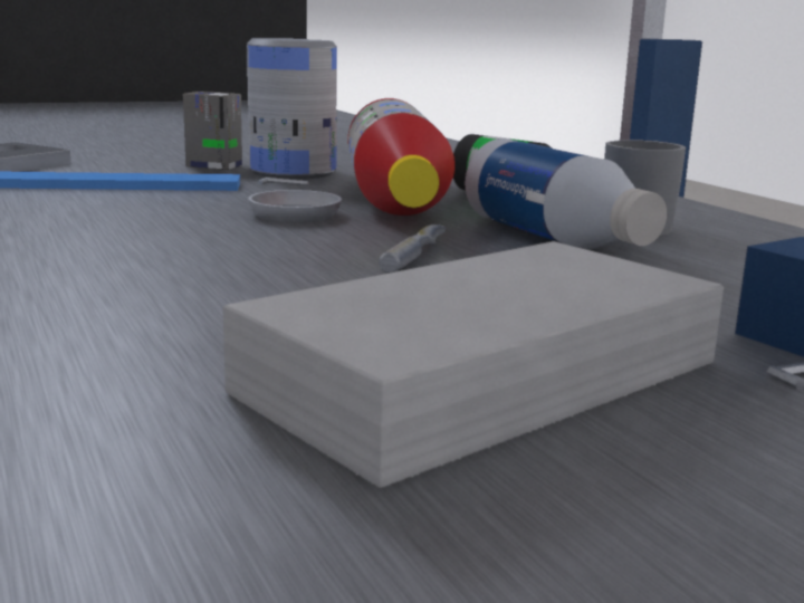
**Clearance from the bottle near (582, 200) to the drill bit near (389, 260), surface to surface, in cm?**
4 centimeters.

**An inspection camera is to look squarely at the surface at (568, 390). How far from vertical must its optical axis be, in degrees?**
90 degrees.

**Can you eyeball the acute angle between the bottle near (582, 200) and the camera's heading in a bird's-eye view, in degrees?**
30 degrees.

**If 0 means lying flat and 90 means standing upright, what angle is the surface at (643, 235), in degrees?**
90 degrees.

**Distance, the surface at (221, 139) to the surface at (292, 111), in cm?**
8 centimeters.

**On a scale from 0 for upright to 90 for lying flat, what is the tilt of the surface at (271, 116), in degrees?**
0 degrees.

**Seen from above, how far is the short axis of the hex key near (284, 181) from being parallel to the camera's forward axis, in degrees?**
17 degrees.

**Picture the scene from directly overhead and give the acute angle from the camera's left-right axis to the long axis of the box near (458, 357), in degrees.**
40 degrees.

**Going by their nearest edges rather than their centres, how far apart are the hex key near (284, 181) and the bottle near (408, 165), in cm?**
4 centimeters.

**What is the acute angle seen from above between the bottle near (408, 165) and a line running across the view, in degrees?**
85 degrees.

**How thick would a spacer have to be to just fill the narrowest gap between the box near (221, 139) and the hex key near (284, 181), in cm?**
6 centimeters.

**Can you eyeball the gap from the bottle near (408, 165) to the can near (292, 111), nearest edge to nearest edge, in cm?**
2 centimeters.

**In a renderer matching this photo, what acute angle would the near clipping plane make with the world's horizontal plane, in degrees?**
73 degrees.

